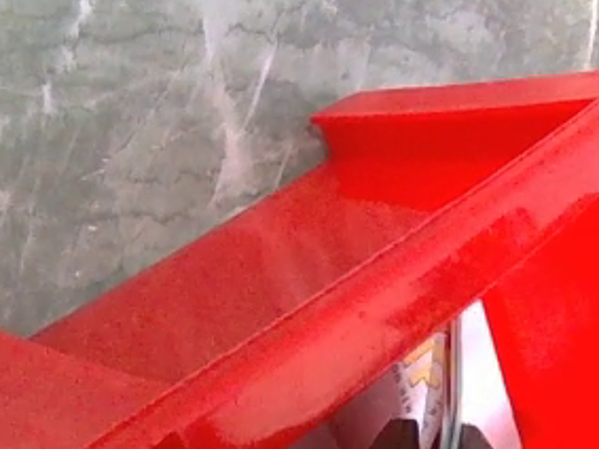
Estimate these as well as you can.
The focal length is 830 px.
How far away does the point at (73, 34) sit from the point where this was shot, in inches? 5.9
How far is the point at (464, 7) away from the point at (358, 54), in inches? 1.4
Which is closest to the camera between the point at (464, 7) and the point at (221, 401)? point at (221, 401)
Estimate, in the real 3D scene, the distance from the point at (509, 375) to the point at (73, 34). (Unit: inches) 5.1
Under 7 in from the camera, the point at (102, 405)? yes
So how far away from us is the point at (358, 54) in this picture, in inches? 7.3
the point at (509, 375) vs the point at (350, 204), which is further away point at (509, 375)
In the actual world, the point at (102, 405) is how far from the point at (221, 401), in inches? 0.9
